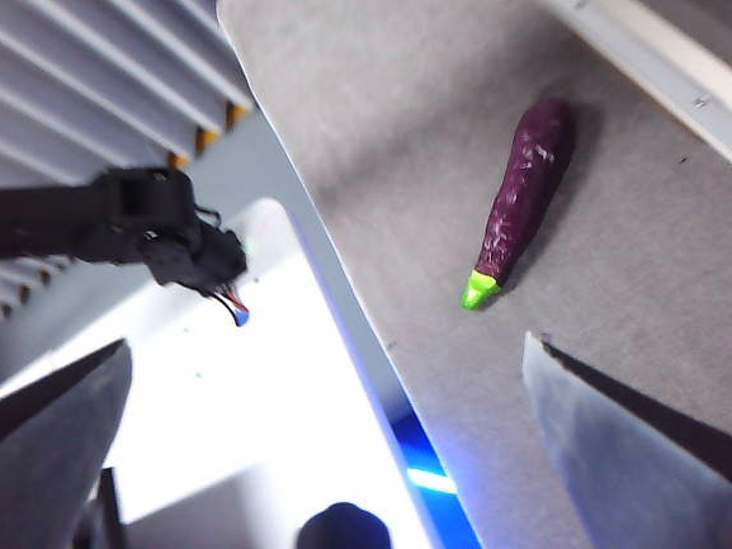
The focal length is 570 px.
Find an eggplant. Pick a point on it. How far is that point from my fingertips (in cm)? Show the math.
Where the fingertips would meet: pixel (335, 352), depth ~ 13.4 cm
Eggplant: pixel (544, 133), depth ~ 41.3 cm
Forward = object depth - fingertip depth = 41.3 - 13.4 = 27.9 cm
Right of the fingertips ~ 15.0 cm
Down from the fingertips ~ -10.4 cm
Total distance = sqrt(forward**2 + right**2 + down**2) = sqrt(27.9**2 + 15.0**2 + (-10.4)**2) = 33.3 cm
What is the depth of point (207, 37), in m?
1.60
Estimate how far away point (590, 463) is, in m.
0.11
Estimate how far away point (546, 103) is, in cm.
42.7
